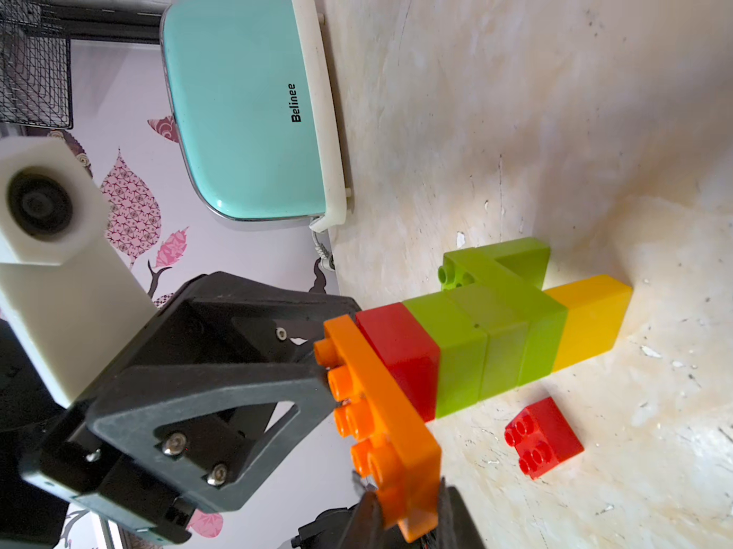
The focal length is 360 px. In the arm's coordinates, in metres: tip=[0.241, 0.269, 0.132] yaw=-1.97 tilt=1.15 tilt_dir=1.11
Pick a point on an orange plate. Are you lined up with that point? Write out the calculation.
Orange plate: pixel (398, 453)
Spot straight below the gripper: (691, 392)
Error right in the image: about -0.001 m
Error up in the image: about 0.018 m (as if seen from straight overhead; perspective puts the point's pixel below the landing spot)
Image right, in the arm's axes = (cos(yaw), sin(yaw)) = (cos(-1.97), sin(-1.97)) = (-0.389, -0.921)
Image up, in the arm's axes = (-sin(yaw), cos(yaw)) = (0.921, -0.389)
Move = error right * image right + error up * image up = -0.001 * (-0.389, -0.921) + 0.018 * (0.921, -0.389) = (0.017, -0.006) m
Target = tip + move = (0.241, 0.269) + (0.017, -0.006) = (0.258, 0.263) m
Length of the move = sqrt(0.017^2 + (-0.006)^2) = 0.018 m
Lined up (within 0.02 m)? 0.018 < 0.02, so yes
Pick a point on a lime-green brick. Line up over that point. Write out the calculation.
Lime-green brick: pixel (461, 340)
Spot straight below the gripper: (691, 392)
Error right in the image: about -0.032 m
Error up in the image: about 0.024 m
Image right, in the arm's axes = (cos(yaw), sin(yaw)) = (cos(-1.97), sin(-1.97)) = (-0.389, -0.921)
Image up, in the arm's axes = (-sin(yaw), cos(yaw)) = (0.921, -0.389)
Move = error right * image right + error up * image up = -0.032 * (-0.389, -0.921) + 0.024 * (0.921, -0.389) = (0.035, 0.020) m
Target = tip + move = (0.241, 0.269) + (0.035, 0.020) = (0.276, 0.289) m
Length of the move = sqrt(0.035^2 + 0.020^2) = 0.040 m
Lined up to begin with (within 0.02 m)? 0.040 >= 0.02, so no
